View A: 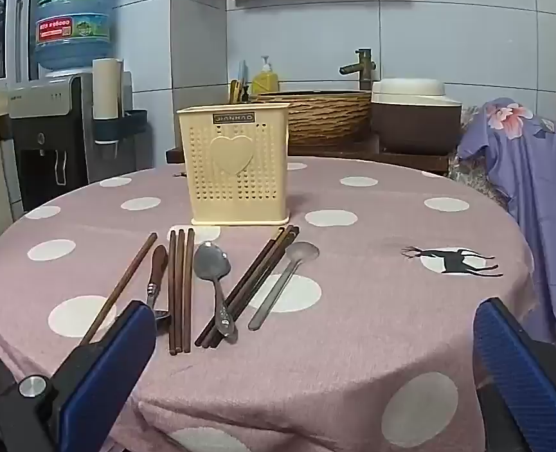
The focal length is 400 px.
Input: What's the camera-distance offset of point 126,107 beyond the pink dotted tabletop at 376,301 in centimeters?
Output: by 82 cm
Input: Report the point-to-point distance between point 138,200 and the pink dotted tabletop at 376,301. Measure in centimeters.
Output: It's about 47 cm.
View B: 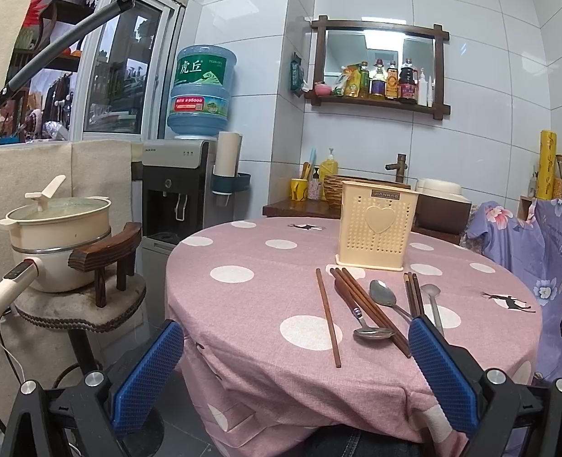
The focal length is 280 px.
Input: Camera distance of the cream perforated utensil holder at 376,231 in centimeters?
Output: I'd estimate 48 cm.
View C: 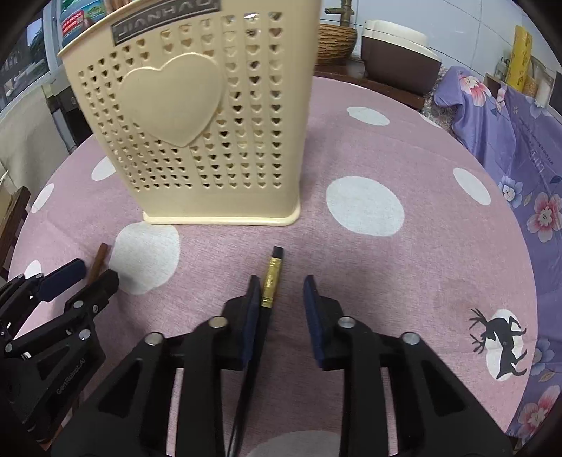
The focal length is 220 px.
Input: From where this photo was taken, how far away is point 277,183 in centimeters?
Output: Approximately 13 cm.
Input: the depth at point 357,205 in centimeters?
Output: Its depth is about 17 cm.
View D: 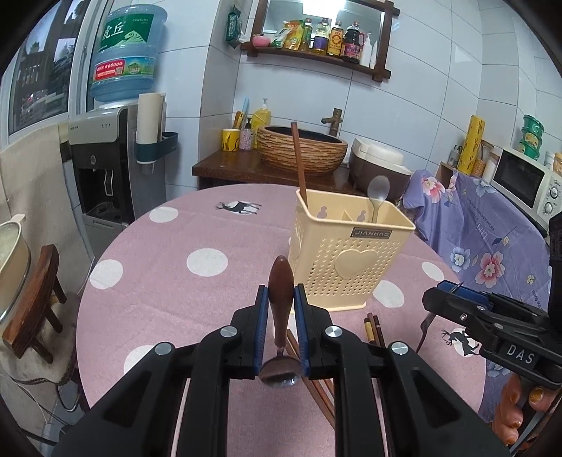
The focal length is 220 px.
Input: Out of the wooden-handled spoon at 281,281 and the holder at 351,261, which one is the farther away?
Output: The holder is farther.
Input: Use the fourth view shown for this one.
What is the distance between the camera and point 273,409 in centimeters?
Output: I'd estimate 17 cm.
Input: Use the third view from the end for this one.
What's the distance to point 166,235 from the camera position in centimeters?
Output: I'd say 112 cm.
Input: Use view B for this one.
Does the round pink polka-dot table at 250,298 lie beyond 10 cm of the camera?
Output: Yes
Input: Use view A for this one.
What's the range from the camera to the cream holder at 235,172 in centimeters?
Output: The depth is 50 cm.
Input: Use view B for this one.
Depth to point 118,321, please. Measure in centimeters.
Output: About 49 cm from the camera.
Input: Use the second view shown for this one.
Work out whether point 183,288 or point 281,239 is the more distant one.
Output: Point 281,239 is deeper.
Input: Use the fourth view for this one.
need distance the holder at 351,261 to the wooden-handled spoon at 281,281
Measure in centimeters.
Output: Best guess: 14 cm.
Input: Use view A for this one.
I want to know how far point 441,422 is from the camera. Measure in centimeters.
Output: 26 cm from the camera.
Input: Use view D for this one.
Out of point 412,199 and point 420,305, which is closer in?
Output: I'd say point 420,305.
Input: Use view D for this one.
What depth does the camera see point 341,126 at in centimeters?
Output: Roughly 101 cm.
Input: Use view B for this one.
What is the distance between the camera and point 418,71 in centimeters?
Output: The depth is 112 cm.
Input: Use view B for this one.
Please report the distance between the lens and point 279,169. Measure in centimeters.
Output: Point 279,169 sits about 125 cm away.
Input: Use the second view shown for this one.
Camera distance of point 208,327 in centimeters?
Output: 28 cm, roughly.
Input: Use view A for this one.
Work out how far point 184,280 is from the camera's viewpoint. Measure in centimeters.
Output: I'd estimate 38 cm.
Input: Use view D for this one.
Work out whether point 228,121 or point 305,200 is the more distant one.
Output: Point 228,121 lies farther out.
